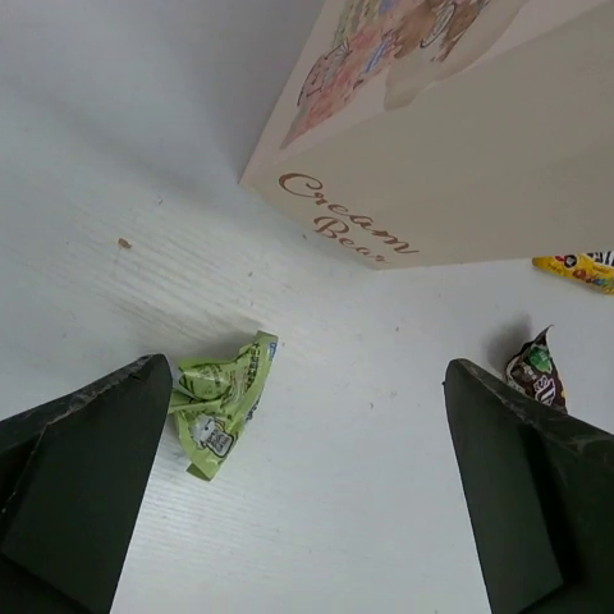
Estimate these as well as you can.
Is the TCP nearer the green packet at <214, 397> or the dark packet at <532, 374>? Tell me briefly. The green packet.
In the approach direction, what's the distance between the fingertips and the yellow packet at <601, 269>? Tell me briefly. The yellow packet at <601, 269> is 22.2 centimetres ahead.
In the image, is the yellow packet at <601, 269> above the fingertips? Yes.
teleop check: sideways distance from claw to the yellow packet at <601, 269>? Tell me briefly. Approximately 24.5 centimetres to the right.
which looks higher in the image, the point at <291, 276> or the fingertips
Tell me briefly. The point at <291, 276> is higher in the image.
